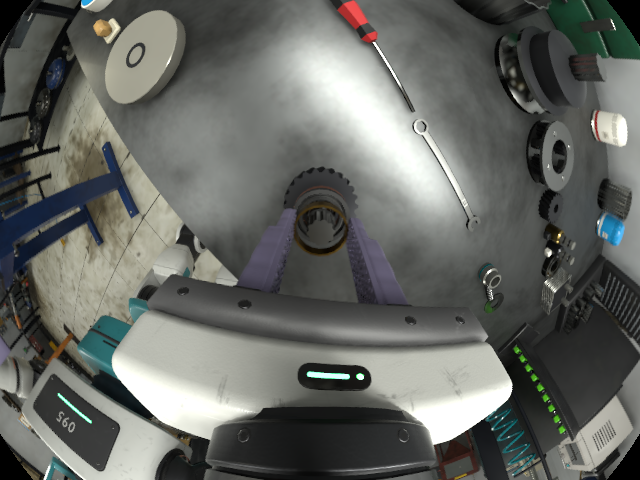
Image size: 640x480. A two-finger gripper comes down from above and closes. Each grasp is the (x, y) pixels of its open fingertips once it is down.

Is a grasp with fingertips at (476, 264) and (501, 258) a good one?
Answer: No

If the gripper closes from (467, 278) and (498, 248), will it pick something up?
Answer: No

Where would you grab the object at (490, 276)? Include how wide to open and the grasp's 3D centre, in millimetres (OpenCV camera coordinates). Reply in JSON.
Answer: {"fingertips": [[476, 283], [496, 260]], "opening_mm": 56, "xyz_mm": [301, 58, 327]}

